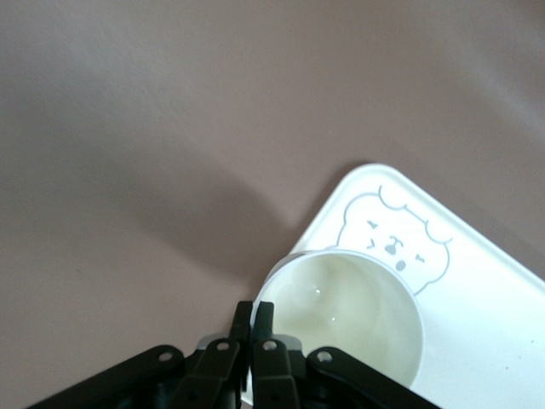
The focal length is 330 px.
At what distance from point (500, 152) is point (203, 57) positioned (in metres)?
0.255

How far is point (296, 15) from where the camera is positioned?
0.256m

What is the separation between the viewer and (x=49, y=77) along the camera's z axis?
24.8 centimetres

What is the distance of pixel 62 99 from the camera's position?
0.249 metres

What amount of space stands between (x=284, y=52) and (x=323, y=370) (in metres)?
0.231

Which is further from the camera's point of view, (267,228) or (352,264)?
(267,228)

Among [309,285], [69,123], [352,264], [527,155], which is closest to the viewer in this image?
[352,264]

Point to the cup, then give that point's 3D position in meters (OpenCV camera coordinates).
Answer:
[350,315], at (0.045, 0.065, 0.199)

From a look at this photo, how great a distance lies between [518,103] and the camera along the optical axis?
0.891 feet

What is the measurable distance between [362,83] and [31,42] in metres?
0.253

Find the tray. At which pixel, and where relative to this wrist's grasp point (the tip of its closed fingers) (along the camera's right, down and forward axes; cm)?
(486, 332), offset (19.4, 4.6, 11.9)

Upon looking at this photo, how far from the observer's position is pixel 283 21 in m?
0.255

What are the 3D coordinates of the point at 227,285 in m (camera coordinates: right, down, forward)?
(-0.039, 0.063, 0.268)

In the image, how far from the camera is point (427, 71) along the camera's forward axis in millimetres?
265

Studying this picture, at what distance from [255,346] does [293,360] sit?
14 millimetres

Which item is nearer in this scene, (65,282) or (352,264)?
(352,264)

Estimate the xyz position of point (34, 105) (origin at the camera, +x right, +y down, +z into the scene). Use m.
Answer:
(-0.183, -0.078, 0.248)

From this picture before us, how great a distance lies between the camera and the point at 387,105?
265 mm

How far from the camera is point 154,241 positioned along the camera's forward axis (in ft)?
0.859
